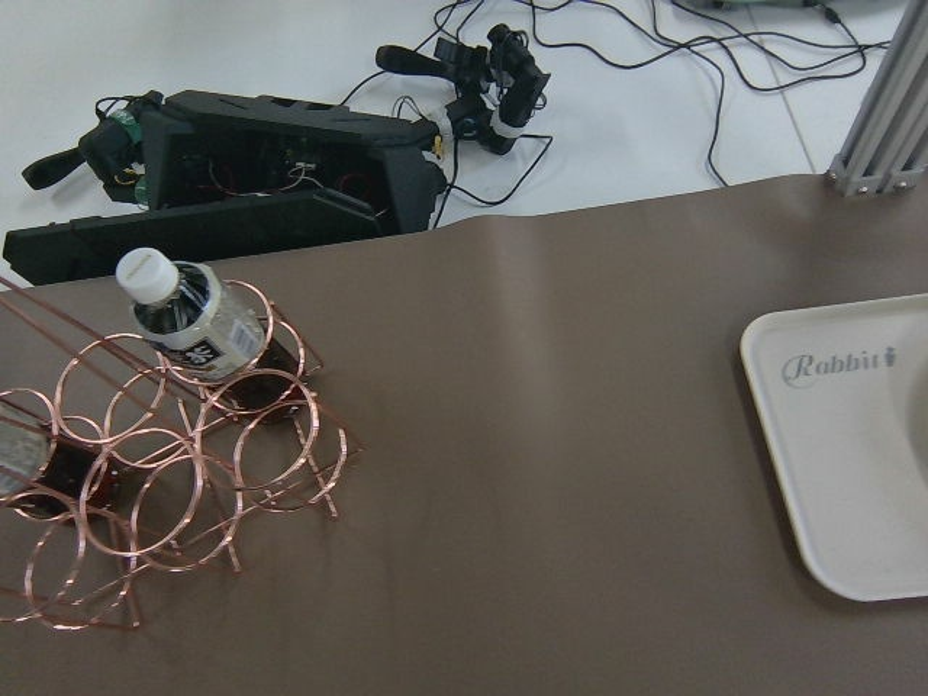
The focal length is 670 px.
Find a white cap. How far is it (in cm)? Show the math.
Position in the image: (147, 274)
Endpoints: (130, 293), (165, 257)
Apparent size = sqrt((165 - 130)^2 + (293 - 257)^2) = 50 px
Real size: about 3.0 cm
Distance from the camera = focal length * real size / apparent size = 670 * 3.0 / 50 = 40.2 cm
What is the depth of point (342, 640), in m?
0.55
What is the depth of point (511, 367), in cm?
59.2
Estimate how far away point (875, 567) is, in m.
0.48
